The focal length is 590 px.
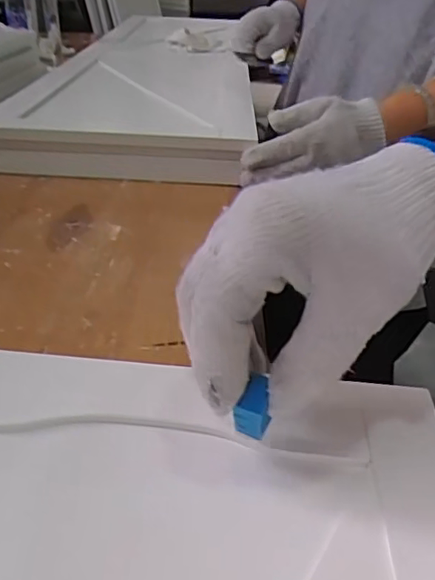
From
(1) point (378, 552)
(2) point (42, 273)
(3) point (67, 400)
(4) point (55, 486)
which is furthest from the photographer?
(2) point (42, 273)

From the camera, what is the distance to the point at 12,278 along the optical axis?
1.429ft

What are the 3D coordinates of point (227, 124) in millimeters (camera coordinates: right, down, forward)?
(20, -325, 1182)

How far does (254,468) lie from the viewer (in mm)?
271

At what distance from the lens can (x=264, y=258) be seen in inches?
8.82

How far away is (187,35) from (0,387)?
1032mm

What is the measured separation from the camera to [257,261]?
22.4cm

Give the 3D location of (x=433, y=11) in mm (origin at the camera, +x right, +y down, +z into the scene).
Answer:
(253, -324, 706)

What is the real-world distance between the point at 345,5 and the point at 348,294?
70.4 centimetres

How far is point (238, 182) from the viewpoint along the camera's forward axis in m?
0.640

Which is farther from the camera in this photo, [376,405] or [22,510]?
[376,405]

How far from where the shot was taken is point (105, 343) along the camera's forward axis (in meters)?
0.368

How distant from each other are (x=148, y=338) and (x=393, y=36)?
0.581 m

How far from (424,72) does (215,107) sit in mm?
548

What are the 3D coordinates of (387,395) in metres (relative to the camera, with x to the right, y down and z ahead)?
(0.091, 0.056, 0.312)

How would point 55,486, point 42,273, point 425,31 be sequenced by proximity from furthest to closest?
point 425,31 > point 42,273 > point 55,486

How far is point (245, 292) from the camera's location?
22.7 cm

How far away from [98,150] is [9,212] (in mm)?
128

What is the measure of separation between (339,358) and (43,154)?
495mm

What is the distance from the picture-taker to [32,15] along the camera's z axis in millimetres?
1164

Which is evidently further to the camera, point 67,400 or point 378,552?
point 67,400

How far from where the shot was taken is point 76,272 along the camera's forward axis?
17.62 inches

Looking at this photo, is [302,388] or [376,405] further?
[376,405]
